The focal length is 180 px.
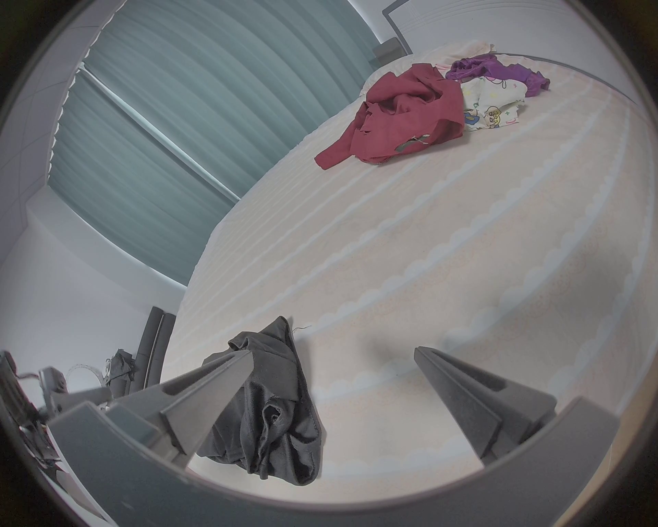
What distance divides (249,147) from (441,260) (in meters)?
1.586

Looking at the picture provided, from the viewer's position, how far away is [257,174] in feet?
4.488

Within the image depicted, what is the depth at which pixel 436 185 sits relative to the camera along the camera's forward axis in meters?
0.197

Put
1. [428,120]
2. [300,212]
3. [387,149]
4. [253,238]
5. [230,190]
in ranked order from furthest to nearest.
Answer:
1. [230,190]
2. [253,238]
3. [300,212]
4. [387,149]
5. [428,120]

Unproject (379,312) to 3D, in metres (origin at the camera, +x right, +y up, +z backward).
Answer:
(0.050, -0.048, -0.169)

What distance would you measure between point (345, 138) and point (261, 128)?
1.208m

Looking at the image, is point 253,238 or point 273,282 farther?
point 253,238

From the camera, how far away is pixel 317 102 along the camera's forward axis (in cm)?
106.5

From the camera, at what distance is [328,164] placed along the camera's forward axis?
423mm

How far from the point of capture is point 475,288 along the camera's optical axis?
0.399ft

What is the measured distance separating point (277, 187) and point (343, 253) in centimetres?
56.3

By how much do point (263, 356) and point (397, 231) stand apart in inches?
8.03

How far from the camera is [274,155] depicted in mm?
1295

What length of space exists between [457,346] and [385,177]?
10.29 inches

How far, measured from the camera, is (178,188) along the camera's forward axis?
1.231 m

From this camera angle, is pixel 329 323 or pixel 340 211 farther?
pixel 340 211

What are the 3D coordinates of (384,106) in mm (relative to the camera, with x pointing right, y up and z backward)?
(111, 311, -271)

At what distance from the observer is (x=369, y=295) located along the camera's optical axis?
0.607 ft

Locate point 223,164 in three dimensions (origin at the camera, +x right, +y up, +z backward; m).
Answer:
(-0.880, 0.826, -1.232)

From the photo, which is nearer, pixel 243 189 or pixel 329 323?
pixel 329 323

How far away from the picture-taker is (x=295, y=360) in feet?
0.626

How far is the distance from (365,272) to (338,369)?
0.356 feet

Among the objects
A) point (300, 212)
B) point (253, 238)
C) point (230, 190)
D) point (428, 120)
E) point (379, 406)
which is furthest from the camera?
point (230, 190)
